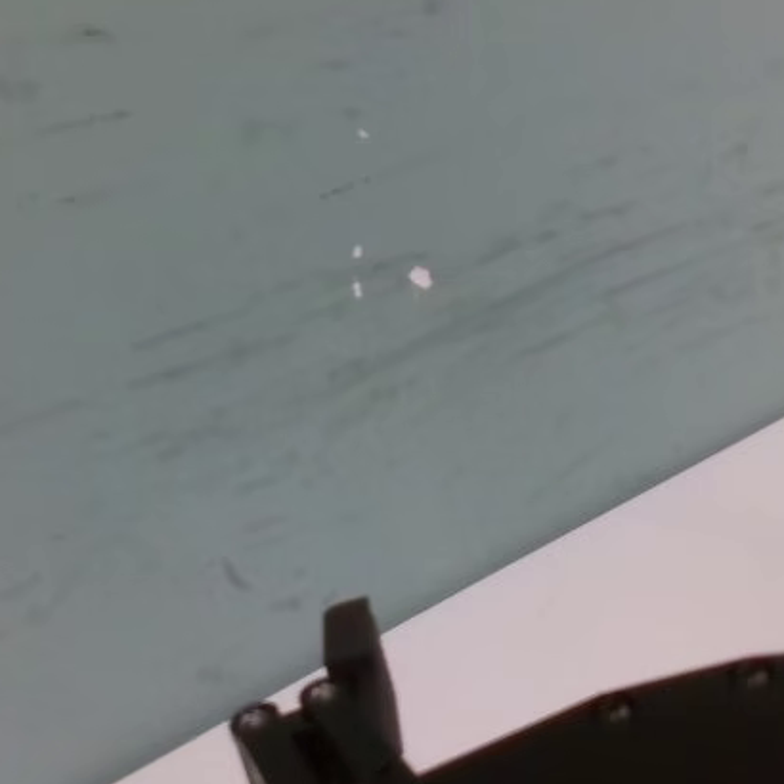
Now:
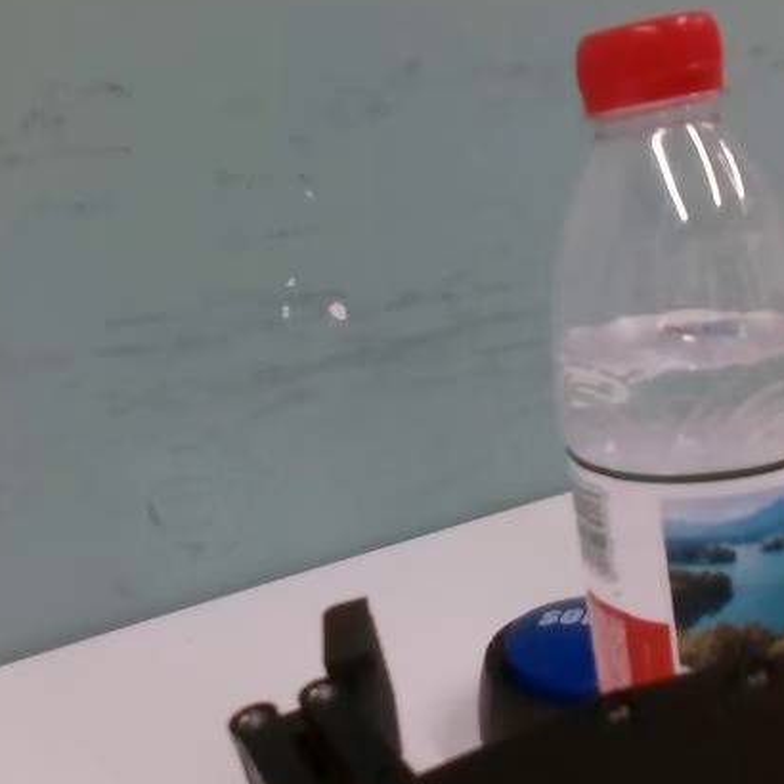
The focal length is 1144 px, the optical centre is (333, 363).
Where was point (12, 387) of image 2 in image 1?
[27, 450]
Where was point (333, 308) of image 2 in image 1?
[415, 275]
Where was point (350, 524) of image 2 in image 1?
[473, 539]
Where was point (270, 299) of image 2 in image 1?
[336, 277]
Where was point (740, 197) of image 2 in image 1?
out of view
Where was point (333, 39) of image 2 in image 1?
out of view
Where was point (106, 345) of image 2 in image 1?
[138, 374]
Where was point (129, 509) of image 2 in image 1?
[201, 574]
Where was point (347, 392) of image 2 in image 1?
[446, 378]
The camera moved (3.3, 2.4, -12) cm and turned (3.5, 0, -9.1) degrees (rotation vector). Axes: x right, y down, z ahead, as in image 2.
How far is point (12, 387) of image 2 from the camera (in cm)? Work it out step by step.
In image 1: (27, 450)
Lens distortion: small
Corrected for the turn = (27, 450) rotated by (-3.5, 0, 9.1) degrees = (10, 470)
Shift in y = 470 - 387 = 83 px
Pixels from centre = 470 - 363 = 107 px
Depth = (focal length * move down - pixels from centre * move ahead) / shift = (1144 * 2.4 - 107 * (-12)) / 83 = (2745.6 - (-1284)) / 83 = 4029.6 / 83 = 48.5 cm
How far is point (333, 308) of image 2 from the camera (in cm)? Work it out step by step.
In image 1: (415, 275)
Lens distortion: small
Corrected for the turn = (415, 275) rotated by (-3.5, 0, 9.1) degrees = (422, 359)
Shift in x = 422 - 333 = 89 px
Pixels from centre = 422 - 333 = 89 px
Depth = (focal length * move right - pixels from centre * move ahead) / shift = (1144 * 3.3 - 89 * (-12)) / 89 = (3775.2 - (-1068)) / 89 = 4843.2 / 89 = 54.4 cm
